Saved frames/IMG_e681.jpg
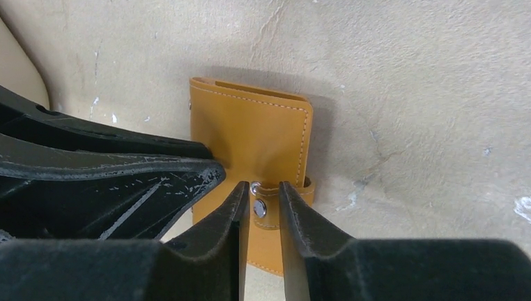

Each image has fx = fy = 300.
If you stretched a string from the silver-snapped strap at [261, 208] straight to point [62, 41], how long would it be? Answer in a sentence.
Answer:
It's about 8.1 inches.
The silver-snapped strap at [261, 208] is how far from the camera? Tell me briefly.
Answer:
Approximately 6.3 inches.
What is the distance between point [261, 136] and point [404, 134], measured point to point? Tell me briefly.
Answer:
Around 2.6 inches.
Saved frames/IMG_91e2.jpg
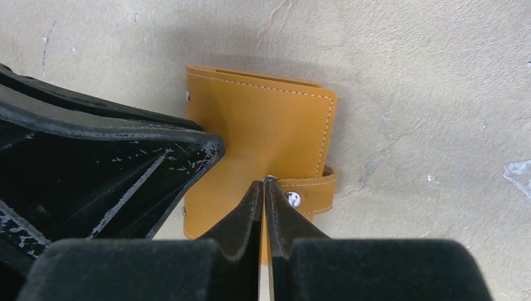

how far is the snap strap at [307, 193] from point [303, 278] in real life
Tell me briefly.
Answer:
4.8 inches or so.
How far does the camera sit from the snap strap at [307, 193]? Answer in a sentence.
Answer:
That's 6.0 inches.
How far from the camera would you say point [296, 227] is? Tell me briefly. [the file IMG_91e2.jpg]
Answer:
3.4 inches.
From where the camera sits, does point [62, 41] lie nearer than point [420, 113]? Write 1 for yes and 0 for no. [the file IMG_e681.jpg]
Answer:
0
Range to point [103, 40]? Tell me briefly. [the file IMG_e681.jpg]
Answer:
8.3 inches, roughly.
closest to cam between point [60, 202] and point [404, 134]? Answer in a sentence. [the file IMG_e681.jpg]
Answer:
The closer one is point [60, 202].
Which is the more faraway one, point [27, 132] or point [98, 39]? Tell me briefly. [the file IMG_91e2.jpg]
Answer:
Point [98, 39], by depth.
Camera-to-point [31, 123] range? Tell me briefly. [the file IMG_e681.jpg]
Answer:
Around 4.8 inches.
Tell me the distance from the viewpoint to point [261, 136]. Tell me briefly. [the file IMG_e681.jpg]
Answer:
Depth: 6.0 inches.
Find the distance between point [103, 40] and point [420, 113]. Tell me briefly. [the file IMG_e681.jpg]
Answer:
About 8.1 inches, straight-line.
